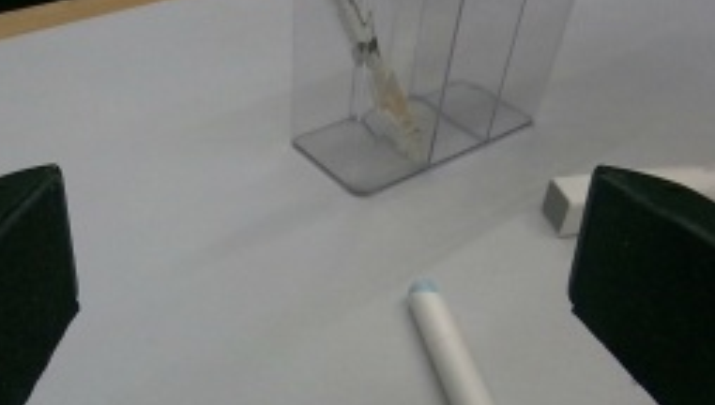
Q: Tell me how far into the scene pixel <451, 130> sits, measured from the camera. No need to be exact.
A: 30cm
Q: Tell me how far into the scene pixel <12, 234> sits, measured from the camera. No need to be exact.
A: 7cm
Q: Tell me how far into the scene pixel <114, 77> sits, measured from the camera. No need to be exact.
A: 36cm
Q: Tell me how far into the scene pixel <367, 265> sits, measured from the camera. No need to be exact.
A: 25cm
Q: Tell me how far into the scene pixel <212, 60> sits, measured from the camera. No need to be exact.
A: 39cm
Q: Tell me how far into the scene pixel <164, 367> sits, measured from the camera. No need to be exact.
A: 20cm
